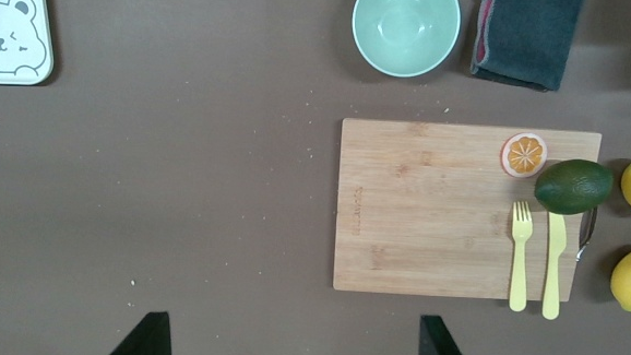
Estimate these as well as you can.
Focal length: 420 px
Seen from the gripper's frame, the fingertips reach the pale green bowl at 407,8 by moving 11 cm right, 21 cm up and 36 cm forward.
To reach the cutting board at 427,193, the hand has to go right.
Along where the gripper points, the separation between its tips and the cutting board at 427,193 is 39 cm.
